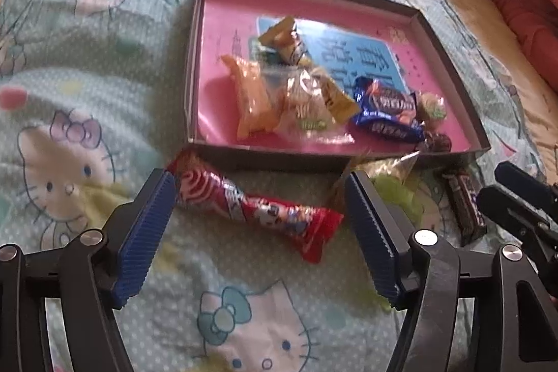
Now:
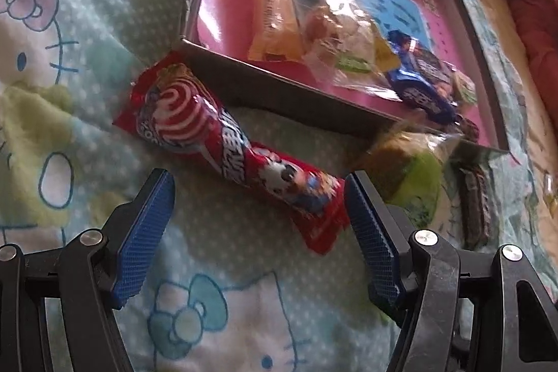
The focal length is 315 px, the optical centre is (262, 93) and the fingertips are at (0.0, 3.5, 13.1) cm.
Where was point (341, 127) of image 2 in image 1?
[321, 169]
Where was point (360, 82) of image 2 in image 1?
[325, 134]
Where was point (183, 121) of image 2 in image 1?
[199, 190]
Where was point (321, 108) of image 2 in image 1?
[297, 161]
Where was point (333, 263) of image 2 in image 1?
[330, 270]
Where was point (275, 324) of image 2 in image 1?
[289, 317]
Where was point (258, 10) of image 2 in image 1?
[239, 99]
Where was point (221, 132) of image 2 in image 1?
[223, 193]
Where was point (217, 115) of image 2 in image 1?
[220, 182]
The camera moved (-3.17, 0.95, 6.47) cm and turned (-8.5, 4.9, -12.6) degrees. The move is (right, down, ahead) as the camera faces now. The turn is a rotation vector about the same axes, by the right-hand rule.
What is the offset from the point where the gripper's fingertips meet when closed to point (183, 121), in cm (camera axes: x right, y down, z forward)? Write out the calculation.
In image 1: (199, 190)
Lens distortion: too large to triangulate
Depth by eye ≈ 11.6 cm
Right of the camera = (x - centre x) × depth / focal length = (183 - 262) × 11.6 / 315 = -2.9 cm
Down from the camera = (y - centre y) × depth / focal length = (121 - 93) × 11.6 / 315 = 1.0 cm
From the fingertips = (right, down, depth) - fingertips = (-2.9, 1.0, 11.6) - (0.0, 3.5, 13.1) = (-2.9, -2.5, -1.5) cm
Would closing now pinch that exact spot? no
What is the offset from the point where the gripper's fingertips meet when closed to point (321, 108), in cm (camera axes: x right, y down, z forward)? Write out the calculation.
In image 1: (297, 161)
Lens distortion: small
With the camera's turn undone = (297, 161) rotated by (8.5, -4.9, 12.6) degrees = (259, 116)
Disparity in x = 259 - 321 = -62 px
Pixels from centre = 259 - 262 = -3 px
Depth = (focal length × move right - pixels from centre × move ahead) / disparity = (315 × (-3.17) - (-3) × 6.47) / (-62) = (-998.55 - (-19.41)) / (-62) = -979.14 / (-62) = 15.8 cm
Right of the camera = (x - centre x) × depth / focal length = (321 - 262) × 15.8 / 315 = 3.0 cm
Down from the camera = (y - centre y) × depth / focal length = (108 - 93) × 15.8 / 315 = 0.8 cm
From the fingertips = (right, down, depth) - fingertips = (3.0, 0.8, 15.8) - (0.0, 3.5, 13.1) = (3.0, -2.7, 2.7) cm
Would closing now pinch that exact spot? no
